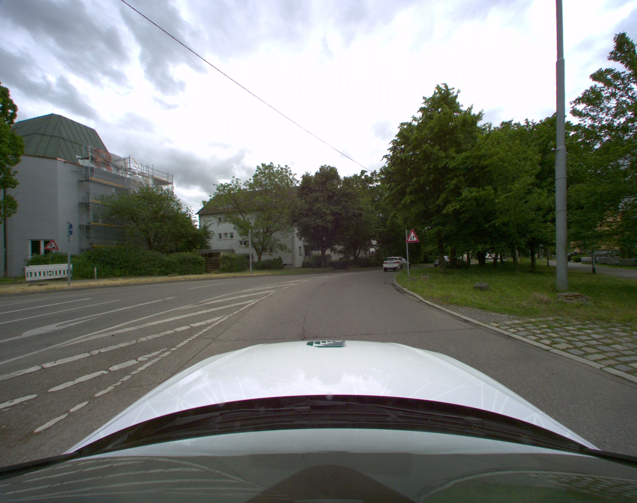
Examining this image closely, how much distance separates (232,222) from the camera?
35.9m

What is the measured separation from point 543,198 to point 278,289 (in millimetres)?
11834

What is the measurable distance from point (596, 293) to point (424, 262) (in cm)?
4291

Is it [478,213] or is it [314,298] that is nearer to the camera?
[314,298]

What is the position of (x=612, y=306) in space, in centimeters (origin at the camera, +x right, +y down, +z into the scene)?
(630, 121, 519)

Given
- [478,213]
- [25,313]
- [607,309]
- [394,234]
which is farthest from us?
[394,234]

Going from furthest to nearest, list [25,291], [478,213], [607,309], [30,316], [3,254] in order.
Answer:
1. [3,254]
2. [478,213]
3. [25,291]
4. [30,316]
5. [607,309]

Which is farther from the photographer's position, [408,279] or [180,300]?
[408,279]

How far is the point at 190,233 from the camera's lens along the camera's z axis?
2608cm

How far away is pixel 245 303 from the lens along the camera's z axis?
23.8 ft

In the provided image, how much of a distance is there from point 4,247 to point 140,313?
2497 cm

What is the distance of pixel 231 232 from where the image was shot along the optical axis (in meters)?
40.6

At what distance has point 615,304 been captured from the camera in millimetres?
5204

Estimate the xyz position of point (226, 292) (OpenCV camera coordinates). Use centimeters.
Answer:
(-369, 162, 911)

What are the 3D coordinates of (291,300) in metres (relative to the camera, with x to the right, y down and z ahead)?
(-1.01, 1.61, 7.68)

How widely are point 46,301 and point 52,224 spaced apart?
1896 centimetres

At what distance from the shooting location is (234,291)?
9.47 m

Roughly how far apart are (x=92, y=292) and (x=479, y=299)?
1430cm

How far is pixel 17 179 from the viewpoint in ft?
52.0

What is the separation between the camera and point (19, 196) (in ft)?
62.7

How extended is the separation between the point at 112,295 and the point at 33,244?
755 inches

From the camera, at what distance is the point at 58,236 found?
20.2 m

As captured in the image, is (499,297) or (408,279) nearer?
(499,297)
